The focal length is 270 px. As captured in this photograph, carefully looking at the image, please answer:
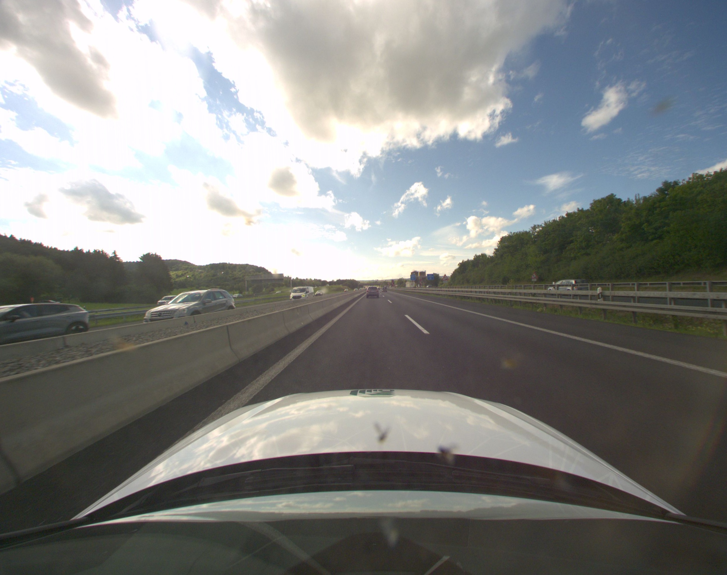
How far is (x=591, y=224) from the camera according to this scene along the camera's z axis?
1679 inches

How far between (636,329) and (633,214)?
38.5m

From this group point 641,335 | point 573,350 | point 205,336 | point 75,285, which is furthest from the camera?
point 75,285

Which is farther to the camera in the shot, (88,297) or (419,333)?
(88,297)

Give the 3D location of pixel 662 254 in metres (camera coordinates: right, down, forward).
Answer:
(31.26, -3.30, 28.90)

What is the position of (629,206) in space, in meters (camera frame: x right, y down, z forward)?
(35.88, -10.75, 37.41)

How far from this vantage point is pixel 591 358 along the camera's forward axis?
5.43 metres

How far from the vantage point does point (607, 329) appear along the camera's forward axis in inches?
345

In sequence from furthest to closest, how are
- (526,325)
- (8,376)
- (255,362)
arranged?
1. (526,325)
2. (255,362)
3. (8,376)

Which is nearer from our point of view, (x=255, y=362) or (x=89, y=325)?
(x=255, y=362)

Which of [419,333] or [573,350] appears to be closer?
[573,350]

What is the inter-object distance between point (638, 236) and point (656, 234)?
6.49ft

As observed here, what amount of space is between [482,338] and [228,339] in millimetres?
6546

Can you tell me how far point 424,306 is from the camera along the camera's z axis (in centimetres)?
2020

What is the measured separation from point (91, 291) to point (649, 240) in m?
121

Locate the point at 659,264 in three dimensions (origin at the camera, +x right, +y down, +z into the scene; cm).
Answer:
(3112, -224, 2910)

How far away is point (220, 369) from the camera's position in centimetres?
498

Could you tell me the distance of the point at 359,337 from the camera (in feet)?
27.6

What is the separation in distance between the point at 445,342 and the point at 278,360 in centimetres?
421

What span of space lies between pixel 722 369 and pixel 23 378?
10008 mm

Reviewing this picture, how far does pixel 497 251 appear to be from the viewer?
256 ft

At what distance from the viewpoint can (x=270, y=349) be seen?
6.83m

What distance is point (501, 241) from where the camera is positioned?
76.1 m
